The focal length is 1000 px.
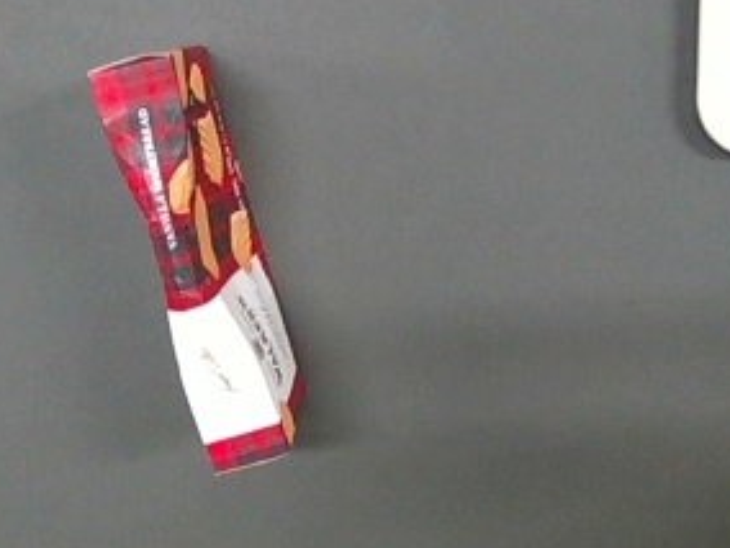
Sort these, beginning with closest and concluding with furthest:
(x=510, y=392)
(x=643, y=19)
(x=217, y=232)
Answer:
(x=217, y=232) → (x=643, y=19) → (x=510, y=392)

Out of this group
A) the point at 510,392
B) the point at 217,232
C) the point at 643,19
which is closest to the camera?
the point at 217,232

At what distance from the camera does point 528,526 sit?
2.054ft

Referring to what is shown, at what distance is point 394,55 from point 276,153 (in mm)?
86

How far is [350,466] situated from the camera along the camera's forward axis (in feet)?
2.02

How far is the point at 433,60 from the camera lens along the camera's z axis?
565mm

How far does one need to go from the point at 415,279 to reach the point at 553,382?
0.11 meters

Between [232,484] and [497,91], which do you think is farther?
[232,484]

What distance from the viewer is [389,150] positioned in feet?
1.89

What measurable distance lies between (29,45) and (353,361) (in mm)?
261

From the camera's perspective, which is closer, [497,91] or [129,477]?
[497,91]

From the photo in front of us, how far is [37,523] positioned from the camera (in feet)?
2.02

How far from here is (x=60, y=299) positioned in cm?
58.6

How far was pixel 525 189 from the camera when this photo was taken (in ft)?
1.91

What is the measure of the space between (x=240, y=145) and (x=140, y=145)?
11.2 centimetres

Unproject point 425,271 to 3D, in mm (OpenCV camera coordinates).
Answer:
(35, -1, 590)

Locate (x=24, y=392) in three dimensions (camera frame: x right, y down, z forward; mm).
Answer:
(-208, 72, 597)

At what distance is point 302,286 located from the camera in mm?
590

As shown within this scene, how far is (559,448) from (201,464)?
0.22 m

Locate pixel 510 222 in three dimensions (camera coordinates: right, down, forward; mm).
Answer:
(84, -30, 586)

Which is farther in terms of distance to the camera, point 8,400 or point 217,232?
point 8,400

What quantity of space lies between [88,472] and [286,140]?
0.24 metres

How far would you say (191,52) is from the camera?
52.6cm
